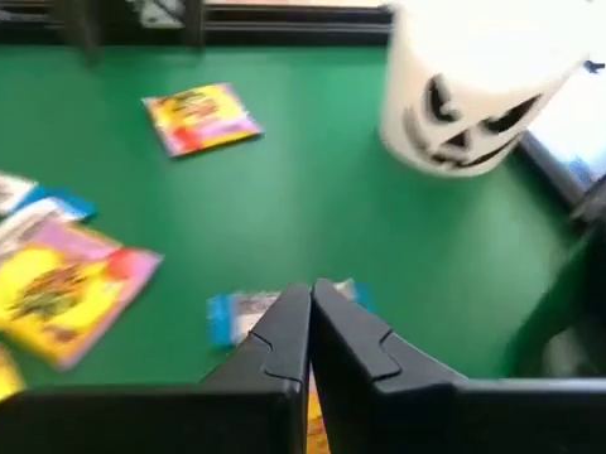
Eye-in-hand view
For the log: distance between the surface at <139, 80> and the surface at <559, 162>?
1. 38.4 centimetres
2. 75.4 centimetres
1
Depth of the surface at <327, 365> from the viewer?
1. 12.6 centimetres
2. 8.3 centimetres
2
Depth estimate for the surface at <245, 73>, please.
1. 66.7 centimetres
2. 42.4 centimetres
3. 26.9 centimetres
2
Which is nearer to the camera, would you say: the surface at <240, 298> or the surface at <366, 367>?
1. the surface at <240, 298>
2. the surface at <366, 367>
2
Is the surface at <139, 80> nearer than 30 centimetres to the camera or not?
1. No
2. Yes
1
the depth at the surface at <559, 162>?
1. 56.2 centimetres
2. 144.7 centimetres
3. 90.2 centimetres
4. 35.0 centimetres
4
